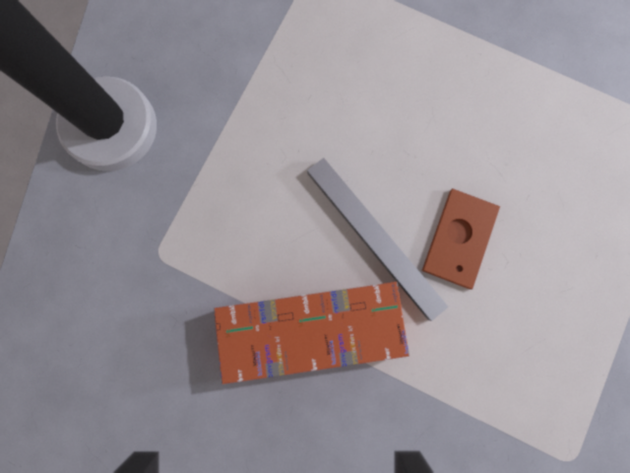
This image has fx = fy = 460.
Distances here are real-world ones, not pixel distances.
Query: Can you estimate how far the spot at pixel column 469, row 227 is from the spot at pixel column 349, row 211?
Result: approximately 116 millimetres
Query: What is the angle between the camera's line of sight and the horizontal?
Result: approximately 81°
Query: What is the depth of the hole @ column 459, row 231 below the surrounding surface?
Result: approximately 6 millimetres
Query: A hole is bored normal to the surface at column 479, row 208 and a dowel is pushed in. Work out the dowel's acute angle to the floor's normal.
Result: approximately 0°
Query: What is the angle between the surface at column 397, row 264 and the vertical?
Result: approximately 90°
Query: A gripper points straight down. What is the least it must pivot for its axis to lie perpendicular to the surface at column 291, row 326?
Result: approximately 0°
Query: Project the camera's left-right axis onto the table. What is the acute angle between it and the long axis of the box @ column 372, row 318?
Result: approximately 8°
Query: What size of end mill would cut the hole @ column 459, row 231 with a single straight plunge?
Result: approximately 24 millimetres
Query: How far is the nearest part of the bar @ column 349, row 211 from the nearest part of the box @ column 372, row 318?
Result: approximately 6 millimetres
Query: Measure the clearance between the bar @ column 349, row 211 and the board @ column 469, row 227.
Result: approximately 5 millimetres
